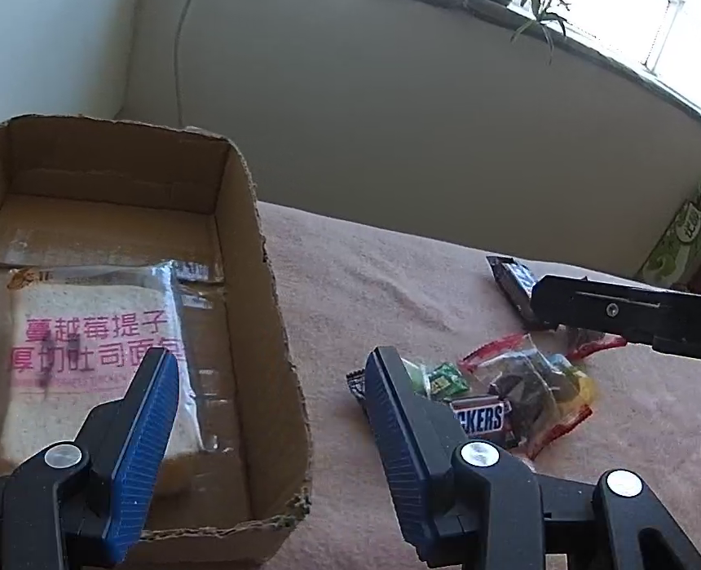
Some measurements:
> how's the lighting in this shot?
it's daylight from the window at the top right, which looks blown out while the wall below it is fairly dim.
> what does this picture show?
a black and blue gripper is over a pink cloth, with a cardboard box holding packaged bread on the left and a pile of wrapped snacks on the right.
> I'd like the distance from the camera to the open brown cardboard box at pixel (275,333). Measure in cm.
21.4
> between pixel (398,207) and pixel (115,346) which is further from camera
pixel (398,207)
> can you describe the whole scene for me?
an open cardboard box with a pack of sliced bread in it sits on a pinkish cloth, next to a small heap of wrapped snacks that includes a snickers. gripper fingers reach in from the bottom, and another black arm-like part comes in from the right. behind it all is a plain wall, with a bright window and a bit of a plant at the top right.
